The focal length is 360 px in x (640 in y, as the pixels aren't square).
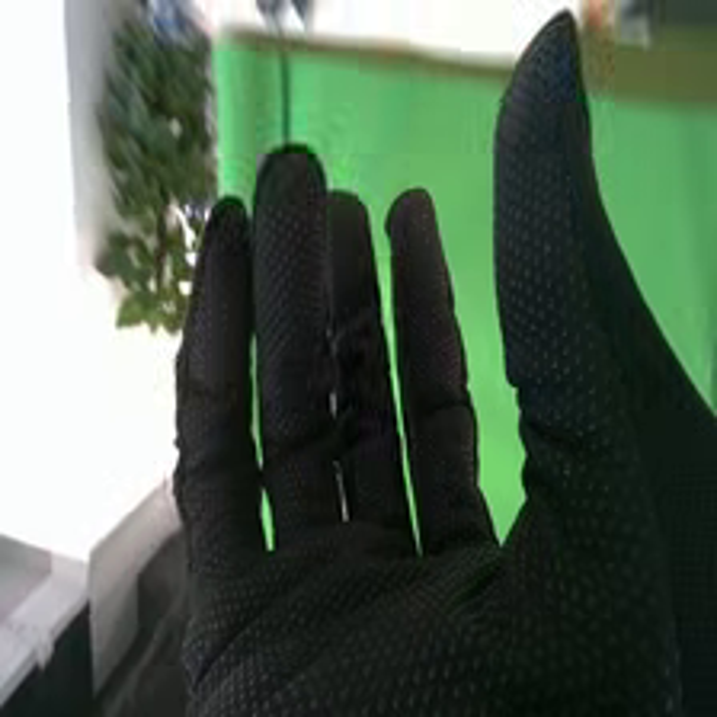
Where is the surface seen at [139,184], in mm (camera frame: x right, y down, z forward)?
(-1575, -685, 2539)

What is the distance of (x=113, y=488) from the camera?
2.84m

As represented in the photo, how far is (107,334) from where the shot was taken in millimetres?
2683

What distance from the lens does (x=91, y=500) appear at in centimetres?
264.8

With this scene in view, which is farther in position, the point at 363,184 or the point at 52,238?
the point at 52,238

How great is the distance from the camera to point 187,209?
110.81 inches

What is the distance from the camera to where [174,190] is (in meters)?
2.67

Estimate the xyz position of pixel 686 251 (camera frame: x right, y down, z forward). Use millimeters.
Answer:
(877, -160, 969)

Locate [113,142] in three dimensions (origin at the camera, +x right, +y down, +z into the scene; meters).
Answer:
(-1.758, -0.851, 2.536)

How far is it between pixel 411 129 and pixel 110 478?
9.348 ft

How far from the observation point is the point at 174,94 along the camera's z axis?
8.532ft

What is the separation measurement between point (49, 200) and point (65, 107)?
354 millimetres

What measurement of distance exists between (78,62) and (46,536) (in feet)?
6.18

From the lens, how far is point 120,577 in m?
2.92

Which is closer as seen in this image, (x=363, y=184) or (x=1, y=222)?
(x=363, y=184)

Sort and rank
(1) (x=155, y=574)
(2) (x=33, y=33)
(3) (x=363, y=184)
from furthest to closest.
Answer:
(1) (x=155, y=574), (2) (x=33, y=33), (3) (x=363, y=184)

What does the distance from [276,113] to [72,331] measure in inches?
84.29

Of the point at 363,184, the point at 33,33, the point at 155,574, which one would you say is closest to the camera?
the point at 363,184

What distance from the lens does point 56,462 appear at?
2.52 m

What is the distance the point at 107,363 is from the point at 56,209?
0.68m

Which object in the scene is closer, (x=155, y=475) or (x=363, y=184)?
(x=363, y=184)

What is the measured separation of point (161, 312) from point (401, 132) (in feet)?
7.72

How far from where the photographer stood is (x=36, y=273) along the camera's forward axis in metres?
2.35
